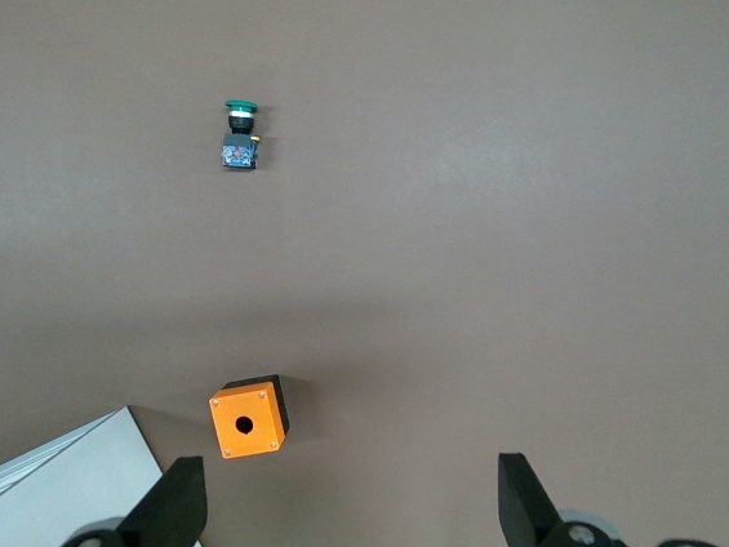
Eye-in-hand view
[request] Estimate depth: the spot at (391,234). Answer in millimeters. Roughly is fine.
[reply] 628 millimetres
[request] Checking: how far is the spot at (439,278) from the spot at (503,30) (millimeters)? Roughly is fine.
[reply] 307 millimetres
[request] How distant is the spot at (613,292) from the spot at (151,173) (millimeters)? Roughly is fine.
[reply] 603 millimetres
[request] How far off is the spot at (212,256) from the spot at (391,234) (millimeters)? Roughly is fine.
[reply] 231 millimetres
